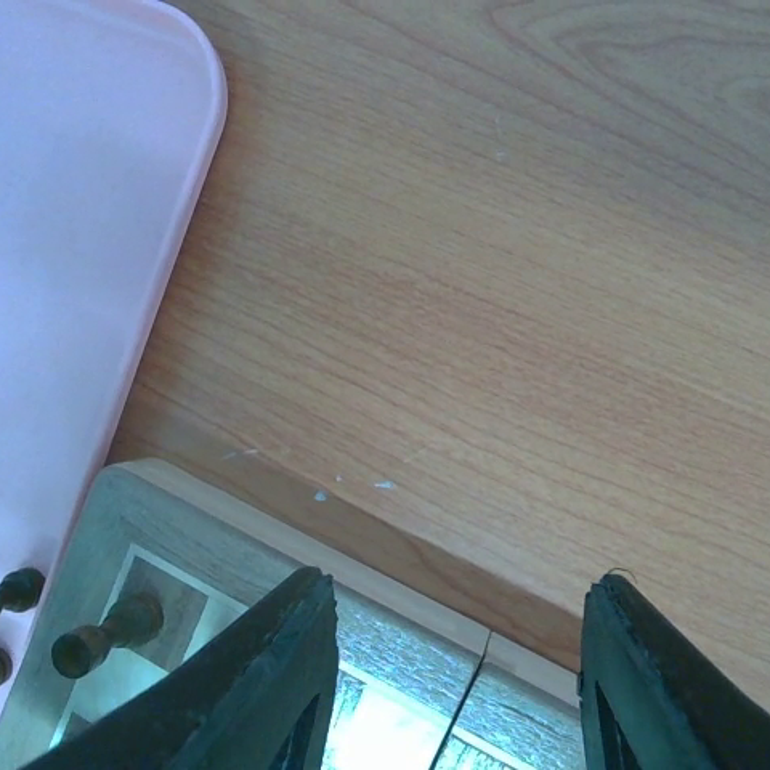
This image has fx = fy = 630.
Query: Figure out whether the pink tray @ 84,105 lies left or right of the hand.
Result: Left for the pink tray @ 84,105.
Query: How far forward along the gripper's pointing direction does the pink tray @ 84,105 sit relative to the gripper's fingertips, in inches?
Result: About 7.2 inches along the axis.
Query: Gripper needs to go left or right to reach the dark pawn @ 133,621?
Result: I'd say left.
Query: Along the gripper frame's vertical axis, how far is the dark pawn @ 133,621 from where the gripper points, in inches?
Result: It's 3.3 inches down in the gripper's frame.
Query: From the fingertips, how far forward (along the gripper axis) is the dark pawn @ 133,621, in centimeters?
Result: 7.4 centimeters from the fingertips.
